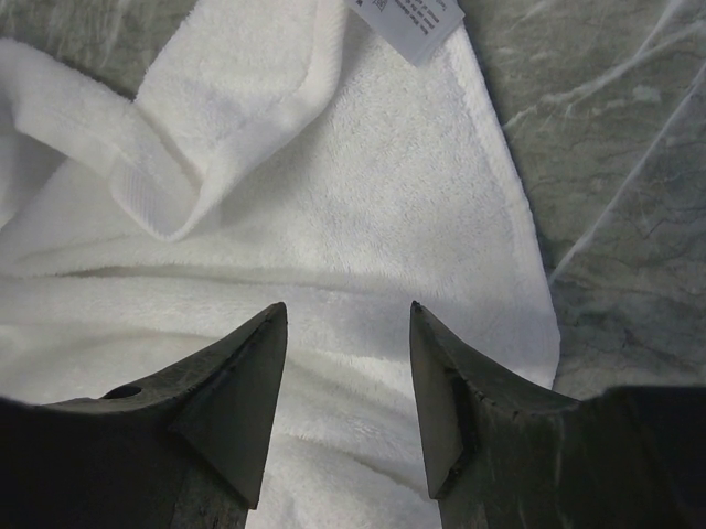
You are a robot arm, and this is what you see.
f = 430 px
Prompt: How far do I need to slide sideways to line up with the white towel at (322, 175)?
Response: Left 1.4 centimeters

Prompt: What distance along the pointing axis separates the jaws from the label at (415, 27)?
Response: 10.3 centimeters

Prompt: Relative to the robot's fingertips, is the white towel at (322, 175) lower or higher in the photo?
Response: Higher

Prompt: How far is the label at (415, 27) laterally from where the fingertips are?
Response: Right 2.6 centimeters

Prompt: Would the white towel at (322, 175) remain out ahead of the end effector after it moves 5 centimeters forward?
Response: Yes

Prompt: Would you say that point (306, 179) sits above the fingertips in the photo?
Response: Yes

